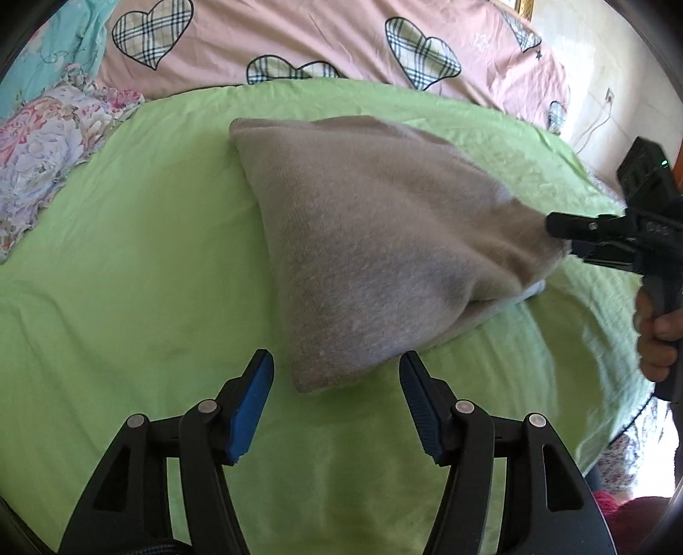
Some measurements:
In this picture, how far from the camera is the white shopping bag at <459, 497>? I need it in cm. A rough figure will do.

White shopping bag not found.

Camera distance of the folded garment at <376, 240>? I need it in cm. A rough figure will do.

13

In this image, which is closer: the surface at <401, 130> or the surface at <242, 326>?

surface at <242, 326>

Which one is more in the foreground, the surface at <340, 182> or the surface at <223, 232>?

surface at <340, 182>

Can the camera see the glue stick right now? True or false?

False.

Locate the green sheet with one point.

<129, 255>

